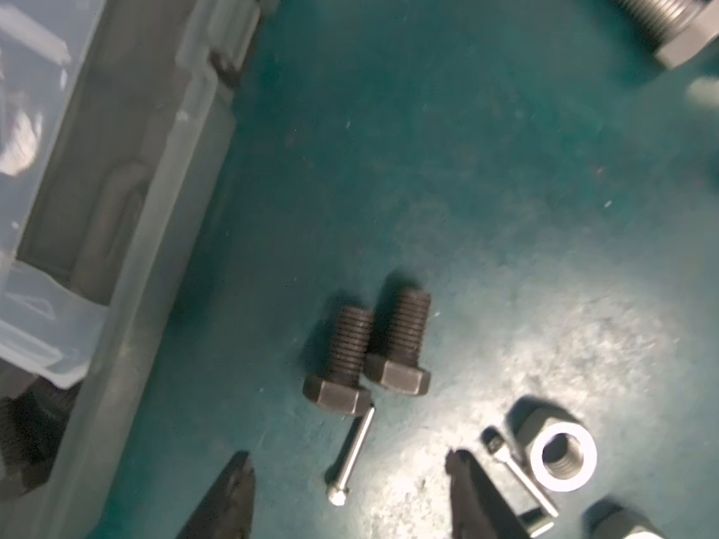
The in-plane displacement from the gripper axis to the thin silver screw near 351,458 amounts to 1 millimeter to the right and 55 millimeters down.
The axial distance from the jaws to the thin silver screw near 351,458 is 49 millimeters.
